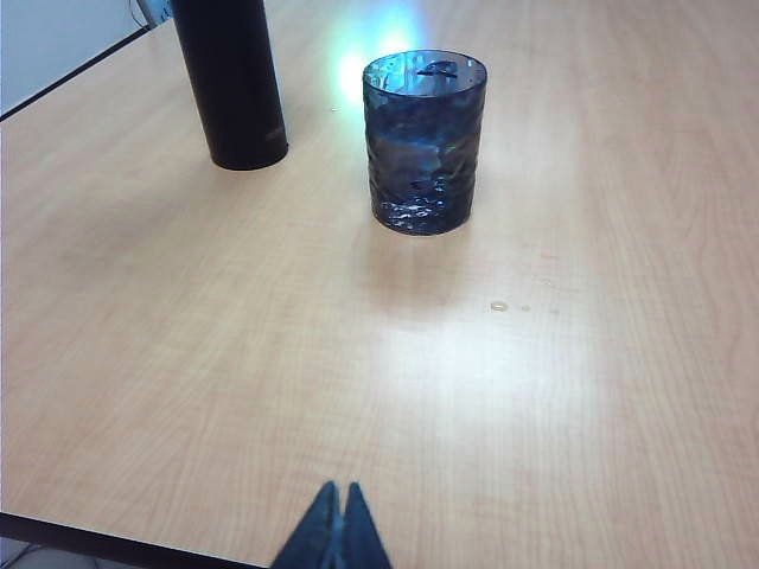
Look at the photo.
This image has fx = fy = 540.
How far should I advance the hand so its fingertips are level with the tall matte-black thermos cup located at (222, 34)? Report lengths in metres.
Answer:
around 0.34 m
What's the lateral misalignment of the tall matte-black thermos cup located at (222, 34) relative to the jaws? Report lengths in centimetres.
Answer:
left: 11 cm
